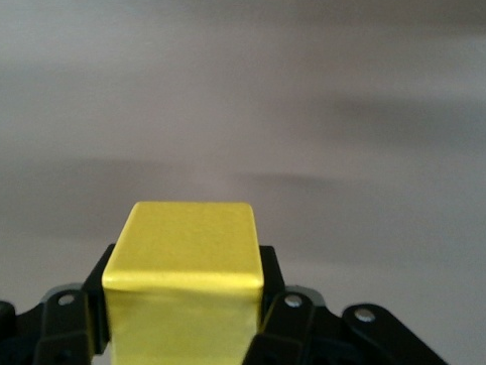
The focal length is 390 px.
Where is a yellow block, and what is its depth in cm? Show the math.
Location: (184, 275)
Edge pixels: (103, 283), (262, 283)
Size in pixels = 262 - 103 = 159 px
True size ≈ 4.8 cm
Depth = focal length × true size / size in pixels = 390 × 4.8 / 159 = 11.8 cm
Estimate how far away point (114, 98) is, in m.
0.261
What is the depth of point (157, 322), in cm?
11.9
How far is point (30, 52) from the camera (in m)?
0.257
